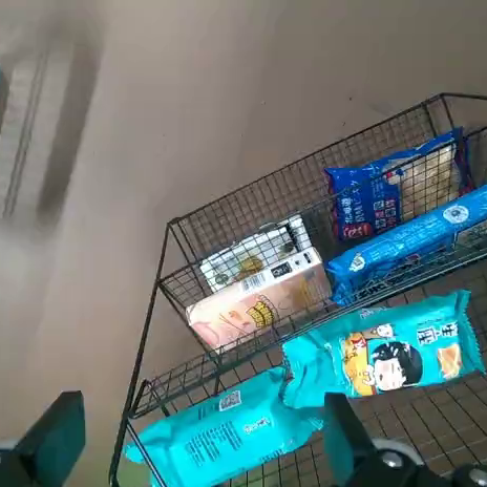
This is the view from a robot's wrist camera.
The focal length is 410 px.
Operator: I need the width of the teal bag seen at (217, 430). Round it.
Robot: About 2 in, judging by the image.
